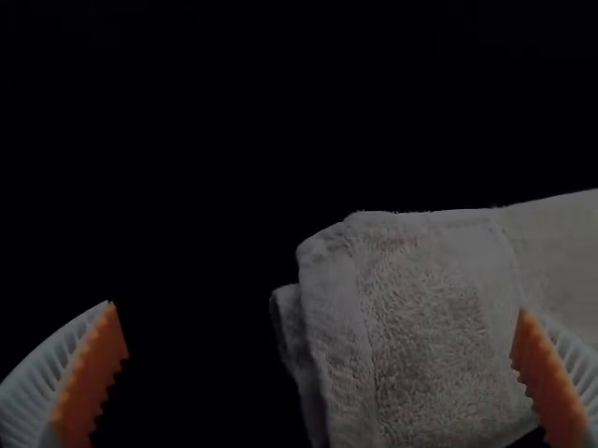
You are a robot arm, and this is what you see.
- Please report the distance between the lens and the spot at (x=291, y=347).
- 0.152 metres.
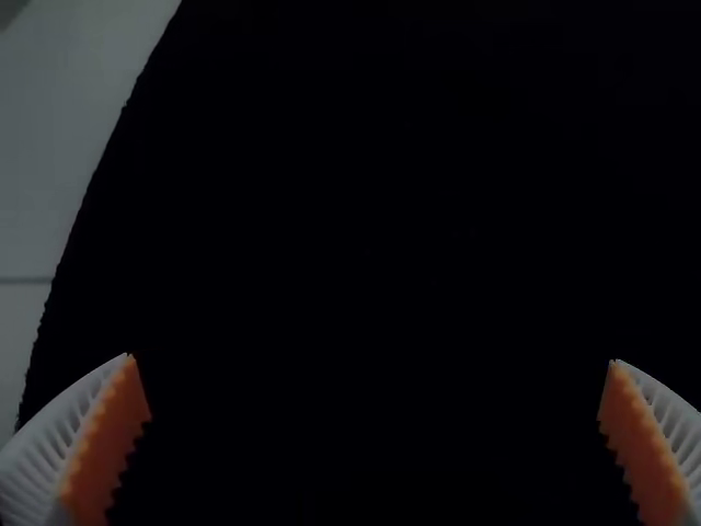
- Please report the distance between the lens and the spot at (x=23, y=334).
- 0.261 metres.
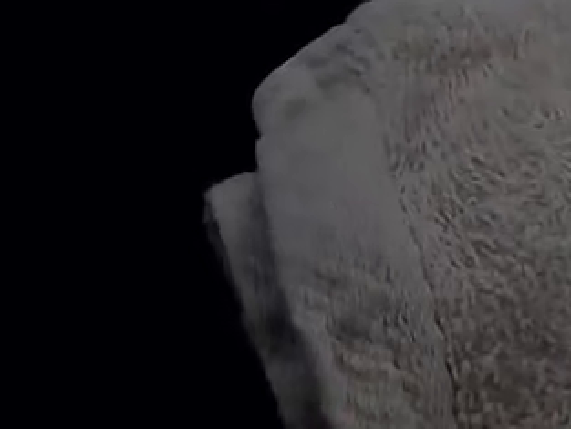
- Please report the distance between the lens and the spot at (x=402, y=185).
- 0.132 metres.
